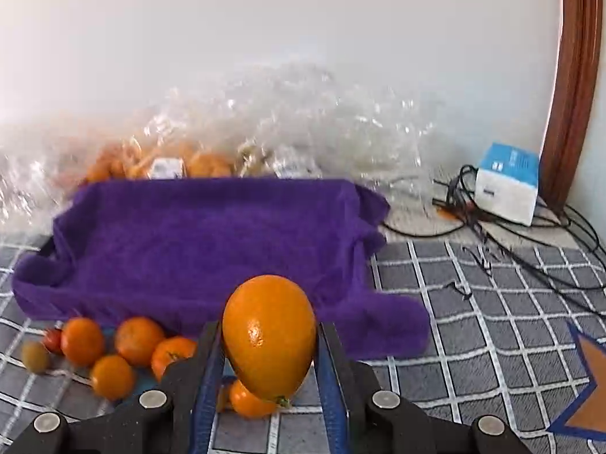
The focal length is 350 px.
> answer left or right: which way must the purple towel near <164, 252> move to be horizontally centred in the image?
right
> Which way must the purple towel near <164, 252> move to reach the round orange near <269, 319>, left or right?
right
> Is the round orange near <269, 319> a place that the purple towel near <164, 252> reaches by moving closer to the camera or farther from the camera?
closer
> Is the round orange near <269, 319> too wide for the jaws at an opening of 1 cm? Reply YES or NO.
YES
